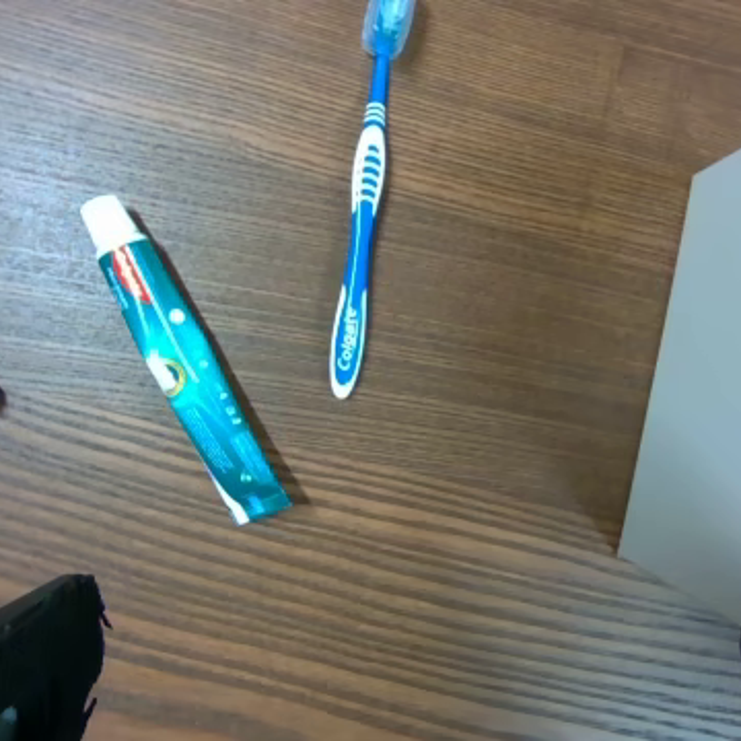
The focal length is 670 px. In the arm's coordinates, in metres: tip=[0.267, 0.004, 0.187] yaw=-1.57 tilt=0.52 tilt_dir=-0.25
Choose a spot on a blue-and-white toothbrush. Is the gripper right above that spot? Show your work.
Blue-and-white toothbrush: pixel (373, 167)
Spot straight below the gripper: (362, 468)
Offset right in the picture ≈ 0.003 m
Offset up in the picture ≈ 0.128 m
Picture right, in the arm's axes = (cos(yaw), sin(yaw)) = (cos(-1.57), sin(-1.57)) = (0.001, -1.000)
Picture up, in the arm's axes = (-sin(yaw), cos(yaw)) = (1.000, 0.001)
Move = offset right × picture right + offset up × picture up = 0.003 × (0.001, -1.000) + 0.128 × (1.000, 0.001) = (0.128, -0.003) m
Target = tip + move = (0.267, 0.004) + (0.128, -0.003) = (0.395, 0.001) m
Length of the move = √(0.128² + (-0.003)²) = 0.128 m
Lined up (within 0.02 m)? 0.128 ≥ 0.02, so no
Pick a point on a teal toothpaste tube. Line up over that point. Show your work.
Teal toothpaste tube: pixel (159, 315)
Spot straight below the gripper: (362, 468)
Offset right in the picture ≈ -0.081 m
Offset up in the picture ≈ 0.063 m
Picture right, in the arm's axes = (cos(yaw), sin(yaw)) = (cos(-1.57), sin(-1.57)) = (0.001, -1.000)
Picture up, in the arm's axes = (-sin(yaw), cos(yaw)) = (1.000, 0.001)
Move = offset right × picture right + offset up × picture up = -0.081 × (0.001, -1.000) + 0.063 × (1.000, 0.001) = (0.063, 0.081) m
Target = tip + move = (0.267, 0.004) + (0.063, 0.081) = (0.330, 0.085) m
Length of the move = √(0.063² + 0.081²) = 0.103 m
Lined up already (within 0.02 m)? 0.103 ≥ 0.02, so no
